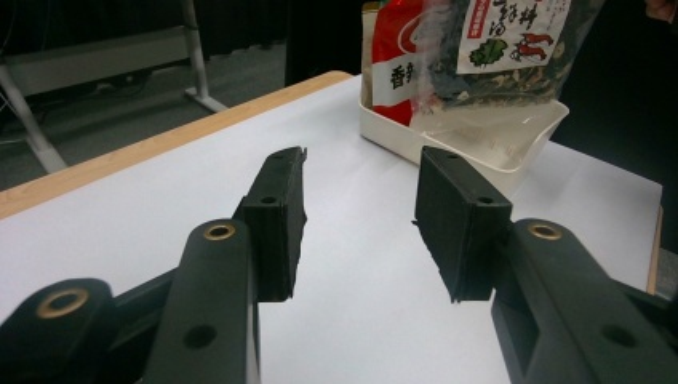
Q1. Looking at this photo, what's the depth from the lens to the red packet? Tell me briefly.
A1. The depth is 402 mm.

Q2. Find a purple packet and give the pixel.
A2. I can't see the purple packet here.

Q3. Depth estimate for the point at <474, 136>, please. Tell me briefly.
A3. 498 mm.

